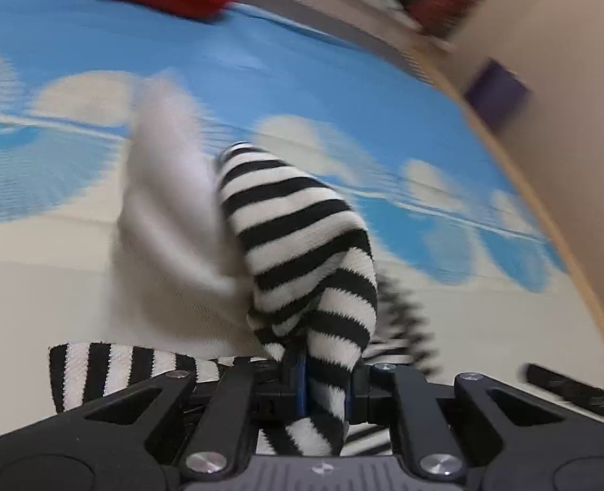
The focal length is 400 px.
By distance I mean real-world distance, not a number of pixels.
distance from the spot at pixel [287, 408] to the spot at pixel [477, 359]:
46cm.
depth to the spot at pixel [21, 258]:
28cm.
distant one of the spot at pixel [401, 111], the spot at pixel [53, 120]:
The spot at pixel [401, 111].
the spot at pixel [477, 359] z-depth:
47cm.
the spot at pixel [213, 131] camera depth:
51cm.
